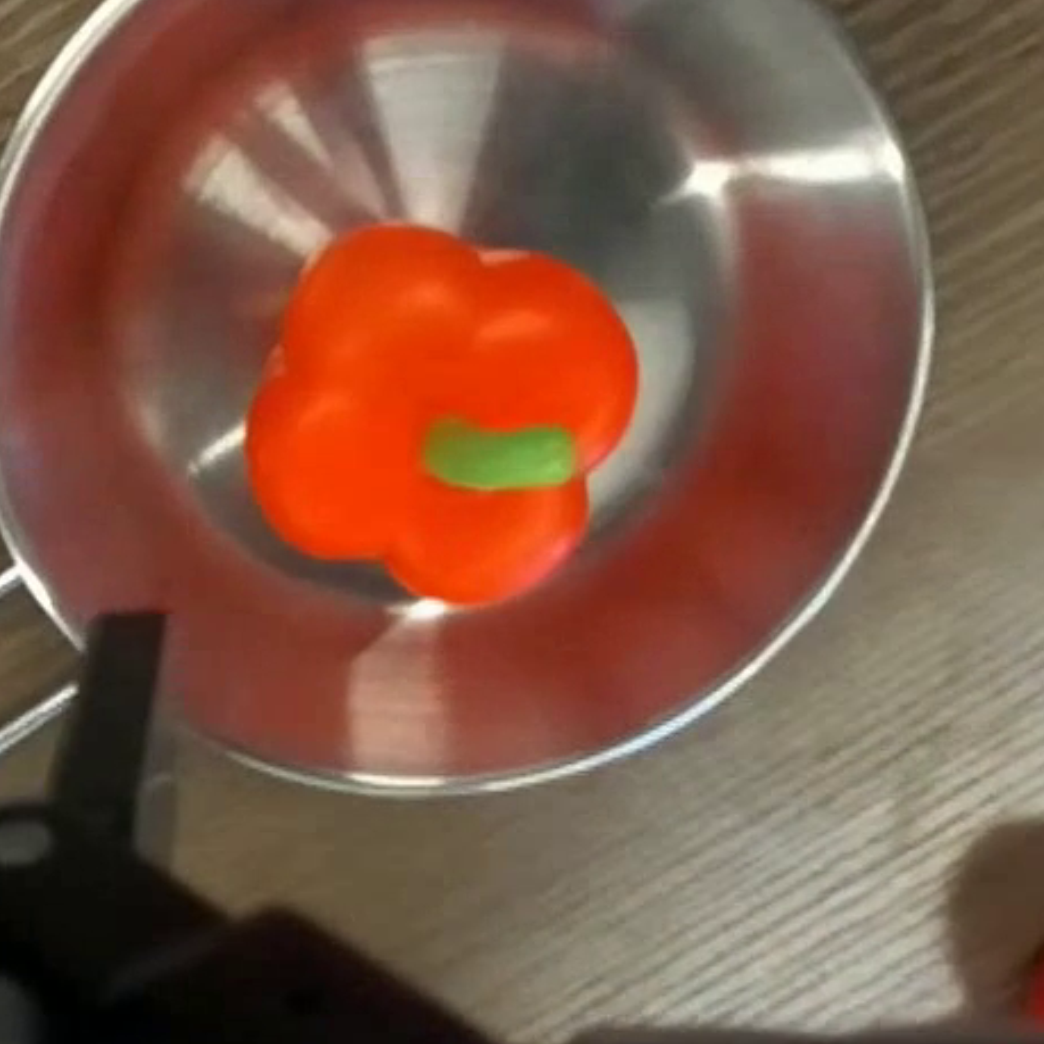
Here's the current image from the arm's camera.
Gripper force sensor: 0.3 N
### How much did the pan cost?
Can't tell from the photo

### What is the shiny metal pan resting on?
A wood-grain surface

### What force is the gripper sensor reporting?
0.3 N

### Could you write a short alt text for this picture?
A bright red-orange toy-like pepper with a green stem sits in a shiny metal pan on a wood-grain surface.

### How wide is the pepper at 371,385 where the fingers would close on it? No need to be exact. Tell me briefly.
roughly 48 millimetres

